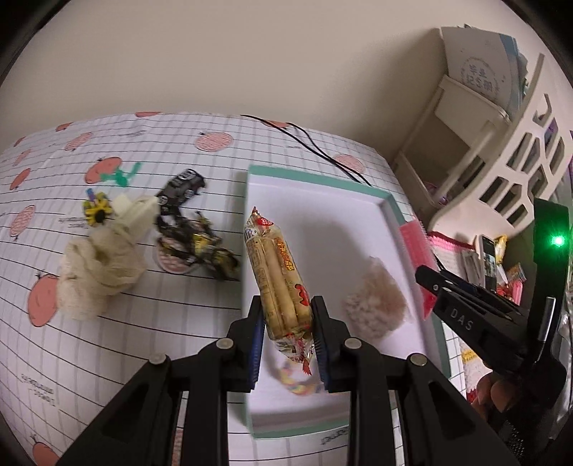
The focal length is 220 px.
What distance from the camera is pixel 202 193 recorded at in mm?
264

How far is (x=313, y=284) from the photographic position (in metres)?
0.229

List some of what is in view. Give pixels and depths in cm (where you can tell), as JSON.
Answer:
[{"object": "tablecloth", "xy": [46, 222]}, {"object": "toy car", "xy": [180, 188], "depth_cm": 22.6}, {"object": "snack packet", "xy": [277, 275], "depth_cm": 12.1}]

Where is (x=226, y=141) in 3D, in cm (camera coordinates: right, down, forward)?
(-10.3, -18.2, 34.3)

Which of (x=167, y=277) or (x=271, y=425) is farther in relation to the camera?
(x=167, y=277)

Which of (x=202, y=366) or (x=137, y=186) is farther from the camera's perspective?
(x=137, y=186)

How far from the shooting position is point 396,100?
40.7cm

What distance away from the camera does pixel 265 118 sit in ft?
1.488

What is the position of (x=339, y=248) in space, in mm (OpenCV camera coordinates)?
(66, 2, 265)

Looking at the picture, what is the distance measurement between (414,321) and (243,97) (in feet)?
1.743

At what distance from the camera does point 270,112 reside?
44.2cm

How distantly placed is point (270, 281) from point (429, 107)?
0.604 meters

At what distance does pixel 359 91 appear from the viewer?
40.1cm

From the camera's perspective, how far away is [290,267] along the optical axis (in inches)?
4.95

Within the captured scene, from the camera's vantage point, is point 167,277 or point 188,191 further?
point 188,191

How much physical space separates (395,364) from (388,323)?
0.140 m

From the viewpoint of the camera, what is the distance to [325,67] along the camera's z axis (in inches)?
13.98

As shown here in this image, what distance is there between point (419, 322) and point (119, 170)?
47.3cm
